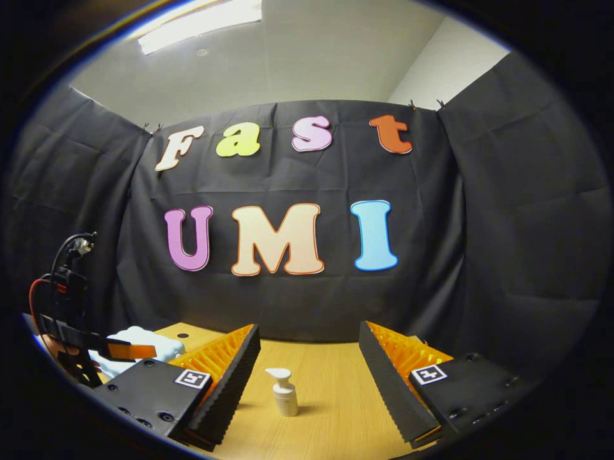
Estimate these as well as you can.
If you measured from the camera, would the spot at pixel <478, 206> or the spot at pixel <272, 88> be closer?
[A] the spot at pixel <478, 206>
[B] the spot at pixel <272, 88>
A
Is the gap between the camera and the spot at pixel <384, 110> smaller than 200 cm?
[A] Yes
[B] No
A
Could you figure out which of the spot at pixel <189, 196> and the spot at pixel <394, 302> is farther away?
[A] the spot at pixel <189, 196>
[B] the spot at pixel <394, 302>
A
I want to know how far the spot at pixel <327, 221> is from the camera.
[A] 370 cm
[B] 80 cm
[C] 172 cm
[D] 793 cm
B
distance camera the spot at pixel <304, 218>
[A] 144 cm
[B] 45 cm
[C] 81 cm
C
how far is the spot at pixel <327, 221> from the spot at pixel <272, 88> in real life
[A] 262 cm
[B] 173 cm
A
